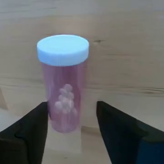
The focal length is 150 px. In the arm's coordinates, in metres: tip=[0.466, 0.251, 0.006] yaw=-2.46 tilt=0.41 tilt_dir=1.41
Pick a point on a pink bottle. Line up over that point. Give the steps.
Pink bottle: pixel (63, 84)
Going straight down, the gripper lands at: (75, 107)
Offset right in the picture ≈ -0.007 m
Offset up in the picture ≈ 0.026 m
Picture right, in the arm's axes = (cos(yaw), sin(yaw)) = (cos(-2.46), sin(-2.46)) = (-0.777, -0.630)
Picture up, in the arm's axes = (-sin(yaw), cos(yaw)) = (0.630, -0.777)
Move = offset right × picture right + offset up × picture up = -0.007 × (-0.777, -0.630) + 0.026 × (0.630, -0.777) = (0.022, -0.016) m
New position = tip + move = (0.466, 0.251) + (0.022, -0.016) = (0.488, 0.235) m
Distance to move = √(0.022² + (-0.016)²) = 0.027 m
Lined up already (within 0.02 m)? 0.027 ≥ 0.02, so no
